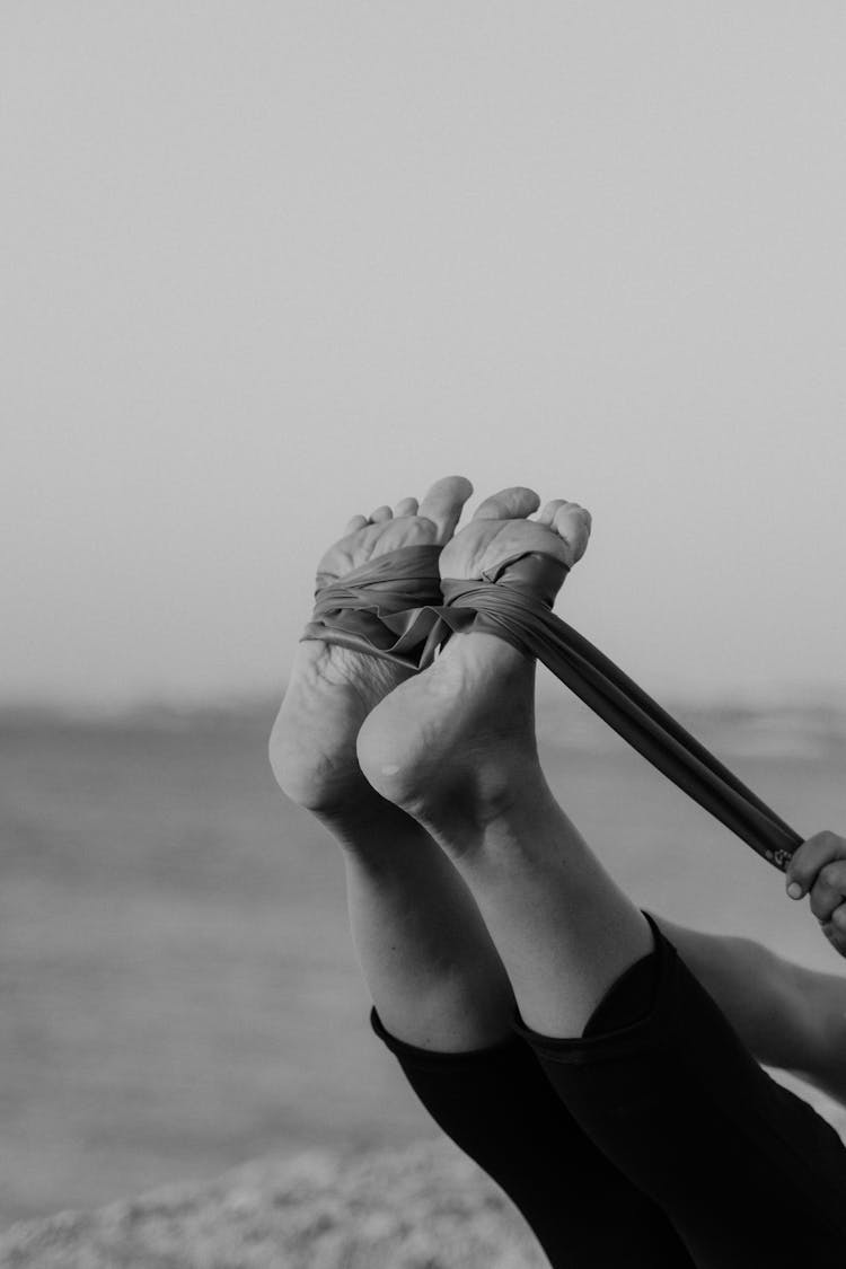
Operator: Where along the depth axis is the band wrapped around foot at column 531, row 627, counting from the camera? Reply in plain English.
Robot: The band wrapped around foot at column 531, row 627 appears at a camera distance of 1.41 m.
